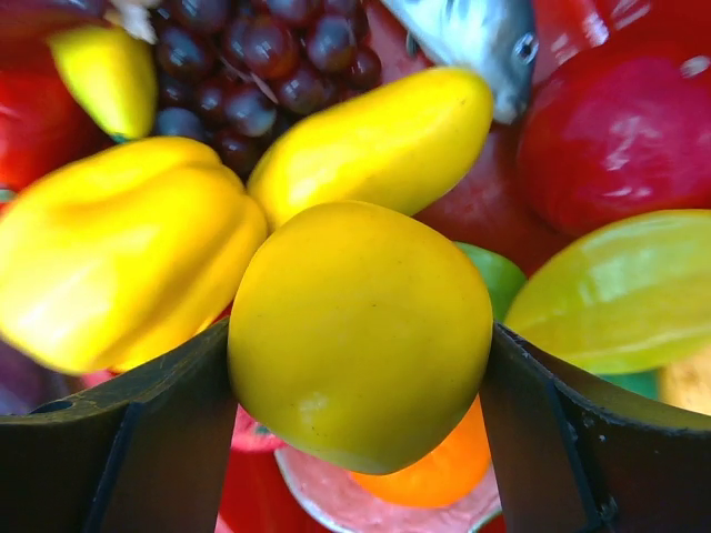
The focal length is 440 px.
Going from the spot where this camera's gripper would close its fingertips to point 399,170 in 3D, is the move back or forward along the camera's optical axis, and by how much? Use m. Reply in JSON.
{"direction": "forward", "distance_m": 0.020}

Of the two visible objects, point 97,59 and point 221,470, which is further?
point 97,59

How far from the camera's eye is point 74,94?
16.9 cm

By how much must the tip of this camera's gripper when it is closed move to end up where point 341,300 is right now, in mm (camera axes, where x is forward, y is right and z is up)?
(-47, -4, 12)

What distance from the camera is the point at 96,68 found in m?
0.156

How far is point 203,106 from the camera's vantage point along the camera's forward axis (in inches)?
7.08

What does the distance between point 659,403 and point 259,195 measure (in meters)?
0.148

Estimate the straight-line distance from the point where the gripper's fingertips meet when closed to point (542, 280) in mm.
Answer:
76

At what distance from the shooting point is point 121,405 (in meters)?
0.074

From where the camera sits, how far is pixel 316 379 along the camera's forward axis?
0.330ft

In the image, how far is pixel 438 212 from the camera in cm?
22.4

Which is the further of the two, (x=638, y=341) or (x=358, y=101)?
(x=358, y=101)

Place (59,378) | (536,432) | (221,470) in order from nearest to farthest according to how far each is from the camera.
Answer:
(536,432) → (221,470) → (59,378)

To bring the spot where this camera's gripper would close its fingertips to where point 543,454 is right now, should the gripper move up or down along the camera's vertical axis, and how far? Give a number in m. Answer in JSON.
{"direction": "down", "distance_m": 0.019}

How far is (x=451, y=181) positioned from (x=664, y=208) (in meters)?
0.079

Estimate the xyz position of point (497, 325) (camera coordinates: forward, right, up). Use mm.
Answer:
(132, 40, -16)

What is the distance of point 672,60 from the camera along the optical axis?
143 mm

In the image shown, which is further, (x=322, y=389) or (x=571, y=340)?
(x=571, y=340)

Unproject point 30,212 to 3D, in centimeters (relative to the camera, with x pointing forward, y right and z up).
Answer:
(14.5, -11.2, 2.0)

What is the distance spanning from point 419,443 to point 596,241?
0.343 feet

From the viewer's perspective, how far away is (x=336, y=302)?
0.102 metres

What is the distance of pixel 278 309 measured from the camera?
0.104 m

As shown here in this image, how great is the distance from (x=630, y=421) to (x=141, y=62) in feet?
0.626

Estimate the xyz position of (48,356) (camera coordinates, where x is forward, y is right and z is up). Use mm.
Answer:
(141, -103, -27)

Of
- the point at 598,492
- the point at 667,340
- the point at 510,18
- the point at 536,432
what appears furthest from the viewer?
the point at 510,18

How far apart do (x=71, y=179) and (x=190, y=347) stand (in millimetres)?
86

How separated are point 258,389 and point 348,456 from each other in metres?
0.027
